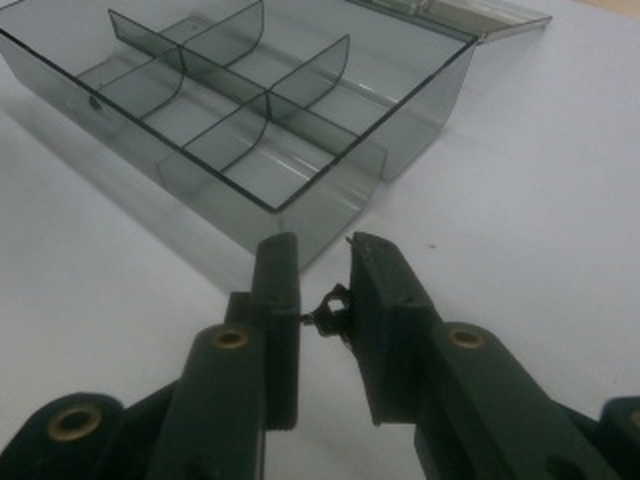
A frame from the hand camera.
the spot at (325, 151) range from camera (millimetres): 189
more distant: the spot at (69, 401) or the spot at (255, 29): spot at (255, 29)
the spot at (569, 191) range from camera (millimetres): 194
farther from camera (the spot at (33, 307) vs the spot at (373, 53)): spot at (373, 53)
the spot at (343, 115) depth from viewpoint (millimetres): 217
